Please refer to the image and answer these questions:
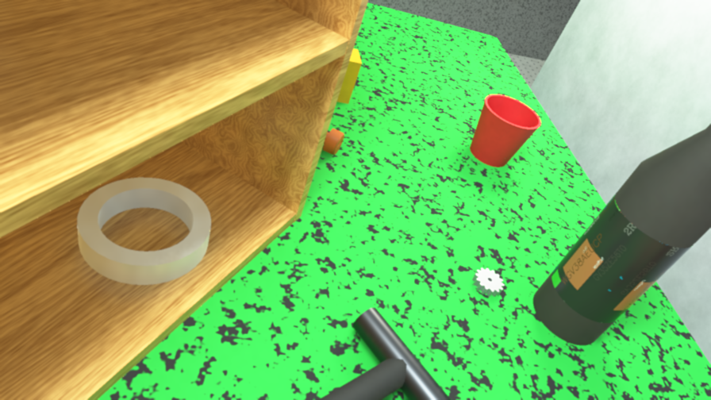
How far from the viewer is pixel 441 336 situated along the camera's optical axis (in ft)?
1.61

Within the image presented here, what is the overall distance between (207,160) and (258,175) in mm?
64

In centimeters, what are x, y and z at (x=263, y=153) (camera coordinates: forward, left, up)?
(52.2, 9.3, 4.7)

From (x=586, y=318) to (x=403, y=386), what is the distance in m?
0.21

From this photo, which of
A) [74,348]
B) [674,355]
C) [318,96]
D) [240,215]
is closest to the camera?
[74,348]

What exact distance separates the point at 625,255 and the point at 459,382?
18.5cm

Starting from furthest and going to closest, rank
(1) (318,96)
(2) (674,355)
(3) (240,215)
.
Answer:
(2) (674,355)
(3) (240,215)
(1) (318,96)

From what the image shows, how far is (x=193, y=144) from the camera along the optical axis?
0.56 metres

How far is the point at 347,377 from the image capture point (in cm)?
43.1

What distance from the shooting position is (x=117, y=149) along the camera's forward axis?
0.807 feet

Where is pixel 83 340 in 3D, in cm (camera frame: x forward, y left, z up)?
(37.6, 19.6, -10.1)

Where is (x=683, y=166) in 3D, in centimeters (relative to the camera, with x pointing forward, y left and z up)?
(42.0, -26.5, 2.7)

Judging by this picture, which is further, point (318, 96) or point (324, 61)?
point (318, 96)

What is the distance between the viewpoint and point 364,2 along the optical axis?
405mm

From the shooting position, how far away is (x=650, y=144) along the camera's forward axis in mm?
904

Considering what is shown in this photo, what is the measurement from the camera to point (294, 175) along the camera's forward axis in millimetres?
516

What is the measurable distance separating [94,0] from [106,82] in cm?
10.0

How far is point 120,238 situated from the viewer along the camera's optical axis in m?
0.45

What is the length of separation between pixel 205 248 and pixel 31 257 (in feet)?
0.44

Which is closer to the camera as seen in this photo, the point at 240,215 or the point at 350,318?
the point at 350,318

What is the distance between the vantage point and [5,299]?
1.251ft

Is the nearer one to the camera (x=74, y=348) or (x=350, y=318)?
(x=74, y=348)

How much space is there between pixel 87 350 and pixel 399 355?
0.24m
